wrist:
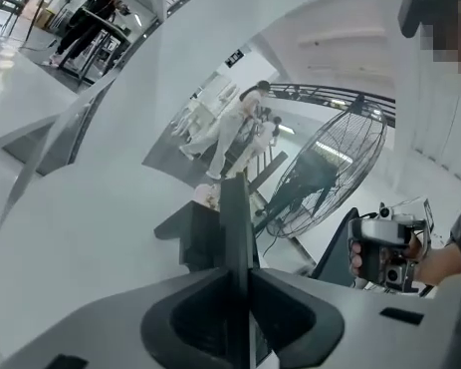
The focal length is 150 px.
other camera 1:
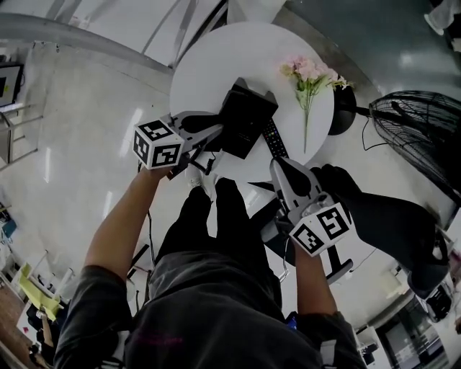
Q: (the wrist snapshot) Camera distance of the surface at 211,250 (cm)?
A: 14.4 cm
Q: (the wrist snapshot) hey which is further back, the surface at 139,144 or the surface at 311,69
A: the surface at 311,69
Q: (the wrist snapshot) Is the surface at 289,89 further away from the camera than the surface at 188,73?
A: yes
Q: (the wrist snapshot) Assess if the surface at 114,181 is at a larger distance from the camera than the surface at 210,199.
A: no
